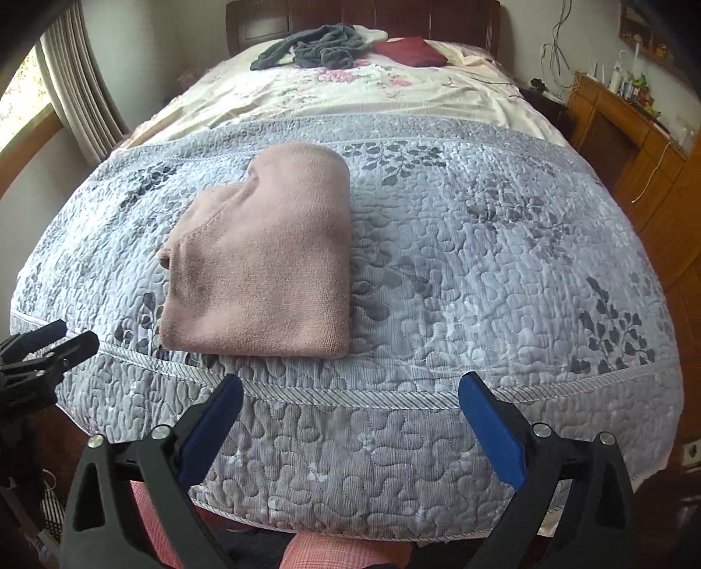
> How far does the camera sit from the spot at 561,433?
186mm
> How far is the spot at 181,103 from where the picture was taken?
769mm
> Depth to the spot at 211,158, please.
521mm
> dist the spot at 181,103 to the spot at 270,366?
1241mm
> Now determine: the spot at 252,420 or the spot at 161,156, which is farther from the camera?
the spot at 161,156
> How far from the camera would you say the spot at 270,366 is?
267mm
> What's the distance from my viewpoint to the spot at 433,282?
290mm
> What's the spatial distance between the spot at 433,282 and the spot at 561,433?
226mm
